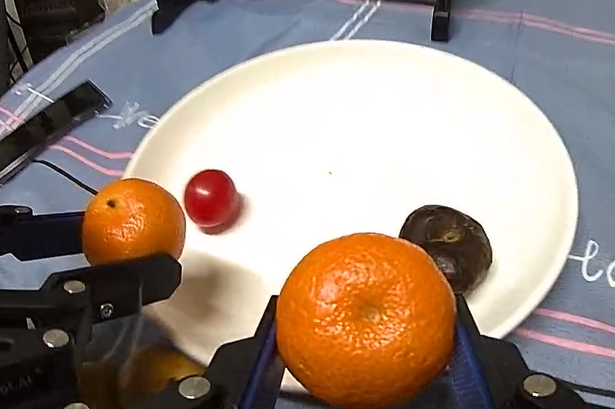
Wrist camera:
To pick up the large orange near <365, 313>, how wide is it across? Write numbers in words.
four centimetres
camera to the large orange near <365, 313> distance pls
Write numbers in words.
nine centimetres
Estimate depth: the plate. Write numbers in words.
twenty-seven centimetres
